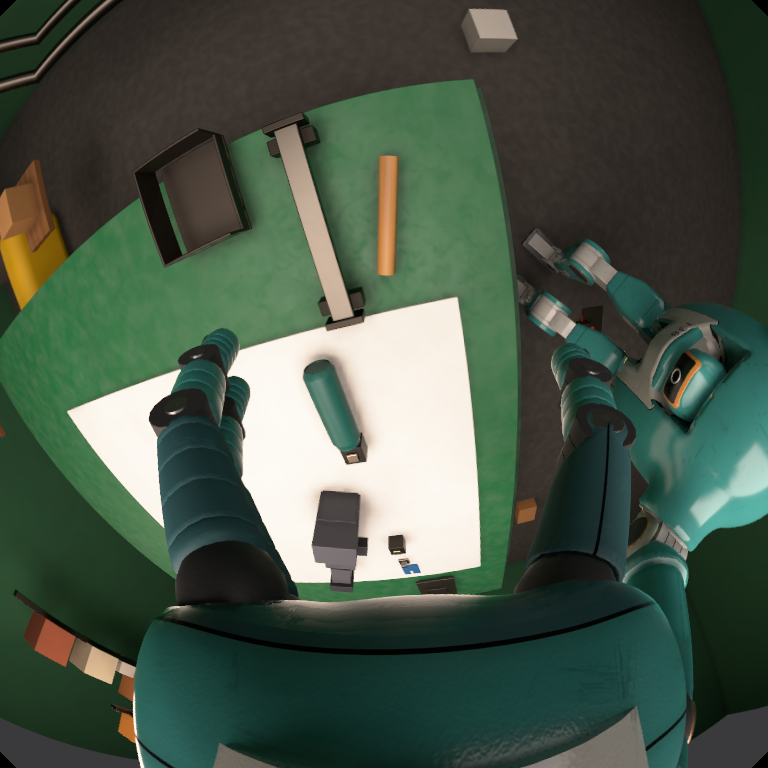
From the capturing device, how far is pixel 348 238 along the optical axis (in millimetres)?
455

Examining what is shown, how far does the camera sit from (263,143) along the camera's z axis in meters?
0.36

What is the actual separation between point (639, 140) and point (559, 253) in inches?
30.97

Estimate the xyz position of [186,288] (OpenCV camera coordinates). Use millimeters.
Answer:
(-359, -174, 489)

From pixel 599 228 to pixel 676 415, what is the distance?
1.08 m

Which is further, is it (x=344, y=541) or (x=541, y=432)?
(x=541, y=432)

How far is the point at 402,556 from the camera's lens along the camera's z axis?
3.134ft

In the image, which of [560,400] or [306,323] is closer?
[560,400]

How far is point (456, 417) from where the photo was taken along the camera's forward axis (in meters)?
0.63

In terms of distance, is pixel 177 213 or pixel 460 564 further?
pixel 460 564

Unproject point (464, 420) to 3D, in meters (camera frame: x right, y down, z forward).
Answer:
(0.164, 0.074, 0.635)

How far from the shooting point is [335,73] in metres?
0.76

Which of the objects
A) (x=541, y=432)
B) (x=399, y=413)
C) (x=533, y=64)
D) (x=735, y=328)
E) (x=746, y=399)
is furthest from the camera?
(x=541, y=432)

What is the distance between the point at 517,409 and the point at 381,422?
28.5 centimetres

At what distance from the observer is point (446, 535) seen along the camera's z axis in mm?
881

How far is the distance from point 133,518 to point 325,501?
0.97m

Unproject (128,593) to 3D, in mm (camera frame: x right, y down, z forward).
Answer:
(-2160, 1771, 1676)

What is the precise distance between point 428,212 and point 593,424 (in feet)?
1.47

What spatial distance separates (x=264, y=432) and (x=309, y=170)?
0.52 meters

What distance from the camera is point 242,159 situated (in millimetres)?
376

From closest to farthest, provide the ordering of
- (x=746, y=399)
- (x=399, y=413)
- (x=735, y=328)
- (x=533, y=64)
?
(x=746, y=399), (x=735, y=328), (x=399, y=413), (x=533, y=64)

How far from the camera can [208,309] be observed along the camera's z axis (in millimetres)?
513

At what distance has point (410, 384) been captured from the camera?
1.933 ft
